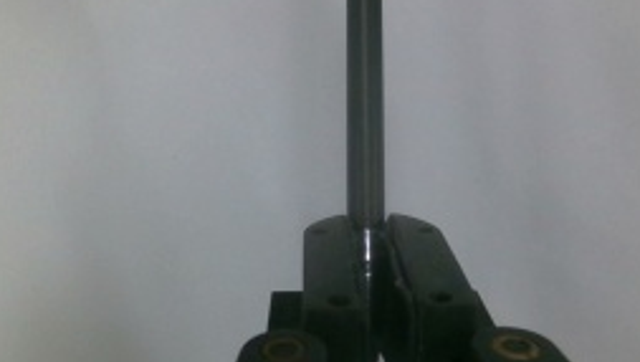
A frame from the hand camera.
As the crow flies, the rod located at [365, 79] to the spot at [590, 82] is 114 millimetres.
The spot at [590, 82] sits 175 millimetres from the camera.
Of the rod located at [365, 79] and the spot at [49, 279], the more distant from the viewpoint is the spot at [49, 279].
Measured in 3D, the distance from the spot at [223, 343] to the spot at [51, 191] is 80 millimetres.
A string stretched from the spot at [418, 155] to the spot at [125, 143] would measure 99 millimetres.
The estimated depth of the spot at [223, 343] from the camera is 168 millimetres.
